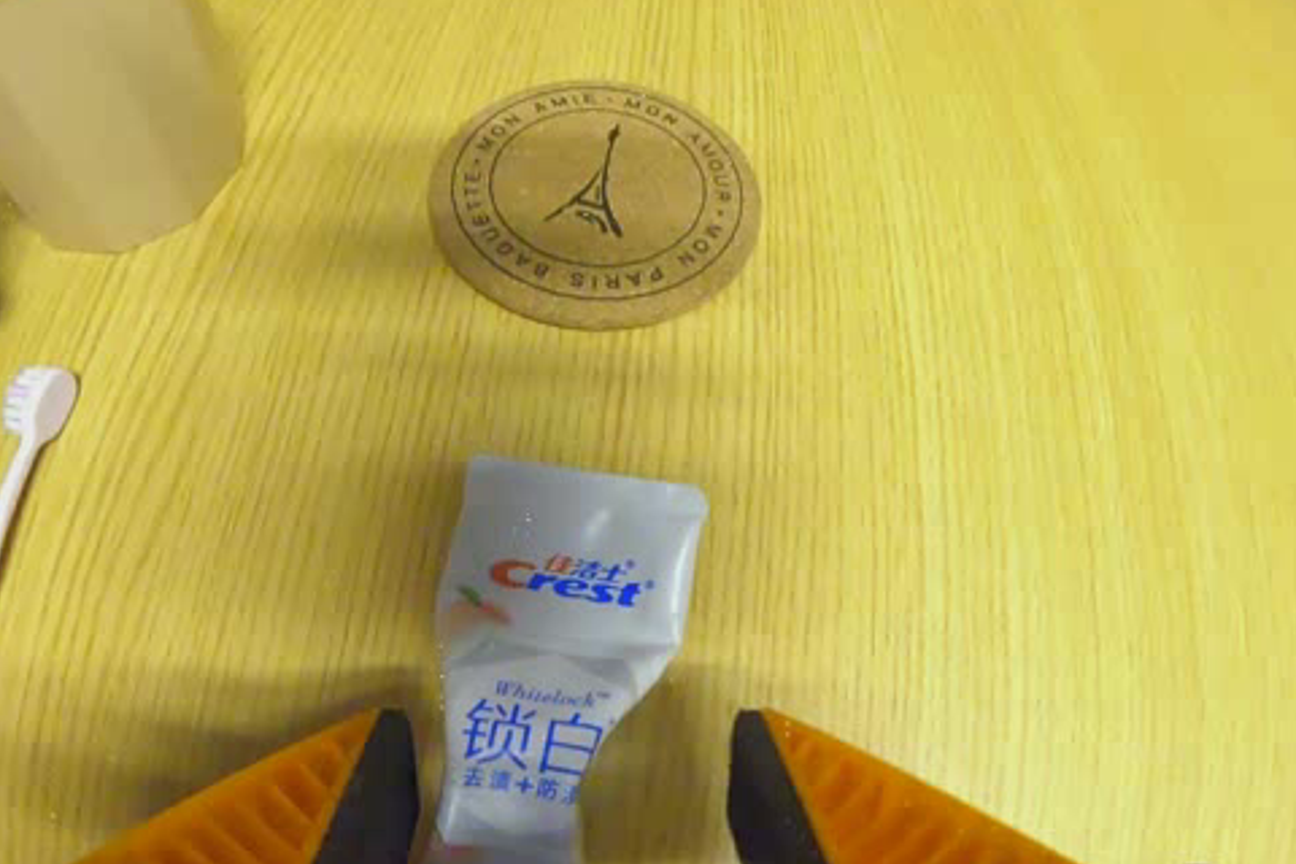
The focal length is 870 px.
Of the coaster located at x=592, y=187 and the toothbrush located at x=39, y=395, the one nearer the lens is the toothbrush.
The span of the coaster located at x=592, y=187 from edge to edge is 9.4 cm.
